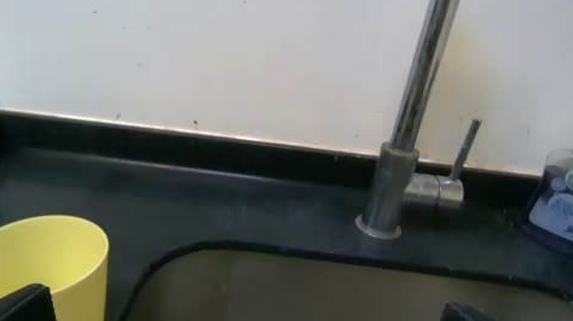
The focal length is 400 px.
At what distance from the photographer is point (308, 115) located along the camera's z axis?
0.53 metres

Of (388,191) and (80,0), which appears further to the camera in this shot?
(80,0)

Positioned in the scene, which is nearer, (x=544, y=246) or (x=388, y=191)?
(x=388, y=191)

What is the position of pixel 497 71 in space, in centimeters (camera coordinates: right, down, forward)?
(26.1, -11.0, 52.8)

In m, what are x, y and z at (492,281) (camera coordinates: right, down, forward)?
(0.207, 0.124, 0.418)

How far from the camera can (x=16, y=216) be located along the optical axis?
0.38 metres

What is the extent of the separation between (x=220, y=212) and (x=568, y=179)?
0.41 metres

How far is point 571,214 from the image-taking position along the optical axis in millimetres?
490

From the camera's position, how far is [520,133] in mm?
558

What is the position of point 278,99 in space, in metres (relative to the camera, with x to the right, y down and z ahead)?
(-0.012, -0.079, 0.521)

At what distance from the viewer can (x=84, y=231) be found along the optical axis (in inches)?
9.88

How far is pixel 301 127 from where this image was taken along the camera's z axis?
0.54m

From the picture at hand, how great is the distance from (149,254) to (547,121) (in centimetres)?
52.3

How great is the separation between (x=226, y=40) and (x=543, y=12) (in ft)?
1.23

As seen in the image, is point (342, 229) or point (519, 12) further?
point (519, 12)

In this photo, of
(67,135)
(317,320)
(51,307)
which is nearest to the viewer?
(51,307)

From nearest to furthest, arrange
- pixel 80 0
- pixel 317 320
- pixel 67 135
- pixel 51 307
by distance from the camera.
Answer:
pixel 51 307, pixel 317 320, pixel 80 0, pixel 67 135

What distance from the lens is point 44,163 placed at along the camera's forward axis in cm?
49.1

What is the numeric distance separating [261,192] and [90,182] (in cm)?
21.3

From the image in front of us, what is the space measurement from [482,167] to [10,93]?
0.66m

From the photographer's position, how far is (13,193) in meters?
0.41

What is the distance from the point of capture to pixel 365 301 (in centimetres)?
41.8

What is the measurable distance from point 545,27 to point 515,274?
0.977 feet
